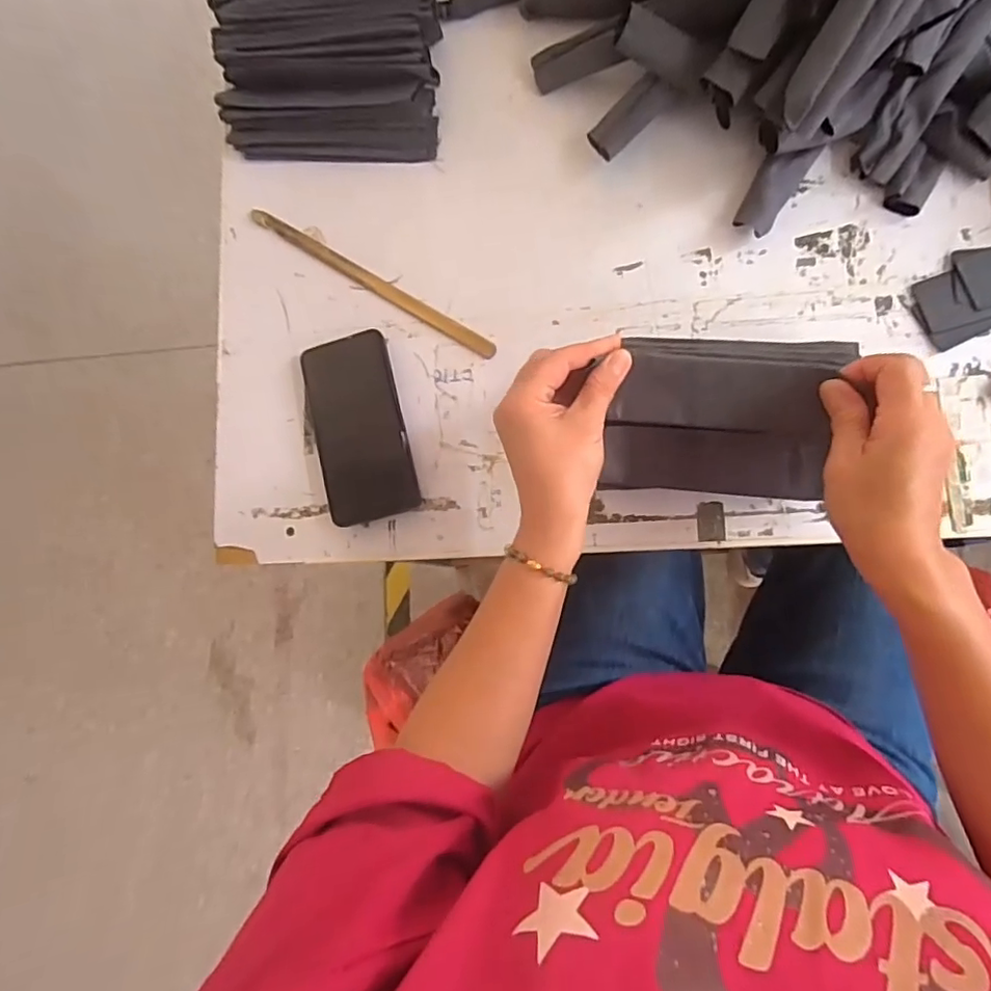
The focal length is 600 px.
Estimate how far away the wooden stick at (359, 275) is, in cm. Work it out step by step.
Edges: (252, 212), (495, 354)
True size across the line of sight ≈ 25.5 cm
Size in pixels = √((495 - 252)² + (354 - 212)²) = 281 px
Depth = focal length · true size / size in pixels = 600 · 25.5 / 281 = 54.4 cm
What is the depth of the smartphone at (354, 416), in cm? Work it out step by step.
Edges: (337, 339), (378, 519)
True size across the line of sight ≈ 15.9 cm
Size in pixels = √((378 - 337)² + (519 - 339)²) = 185 px
Depth = focal length · true size / size in pixels = 600 · 15.9 / 185 = 51.6 cm
